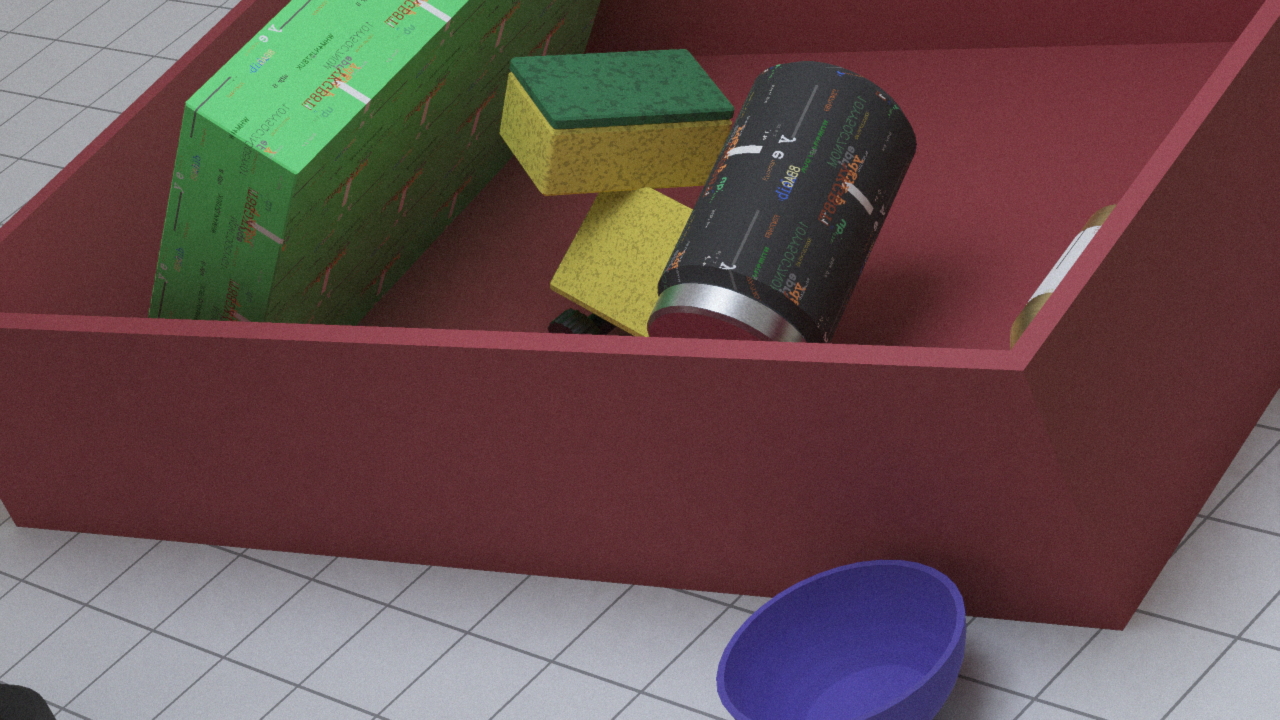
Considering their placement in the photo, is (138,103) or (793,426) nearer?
(793,426)

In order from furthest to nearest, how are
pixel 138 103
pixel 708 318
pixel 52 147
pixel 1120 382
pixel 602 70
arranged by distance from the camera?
pixel 52 147 → pixel 138 103 → pixel 602 70 → pixel 708 318 → pixel 1120 382

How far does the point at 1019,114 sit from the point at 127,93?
0.629 m

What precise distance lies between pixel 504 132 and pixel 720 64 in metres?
0.252

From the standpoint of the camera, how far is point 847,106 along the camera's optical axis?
142.1cm

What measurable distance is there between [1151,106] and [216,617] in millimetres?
475

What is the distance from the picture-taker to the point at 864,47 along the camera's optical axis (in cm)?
170.6

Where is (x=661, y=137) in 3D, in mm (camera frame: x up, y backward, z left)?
(96, -1502, -9)

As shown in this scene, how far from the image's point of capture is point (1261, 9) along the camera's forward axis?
4.435 ft

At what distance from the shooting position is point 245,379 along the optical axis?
1460 millimetres

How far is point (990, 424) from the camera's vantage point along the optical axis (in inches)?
48.52

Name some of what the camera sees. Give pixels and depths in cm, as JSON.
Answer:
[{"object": "jar", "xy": [787, 210], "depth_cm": 139.7}]

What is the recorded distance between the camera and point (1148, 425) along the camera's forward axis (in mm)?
1275

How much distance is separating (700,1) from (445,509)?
15.91 inches

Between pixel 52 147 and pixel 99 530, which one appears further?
pixel 52 147

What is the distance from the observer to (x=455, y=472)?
4.667ft

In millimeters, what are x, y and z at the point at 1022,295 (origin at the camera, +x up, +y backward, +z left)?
(27, -1471, -162)

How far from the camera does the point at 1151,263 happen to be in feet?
4.175
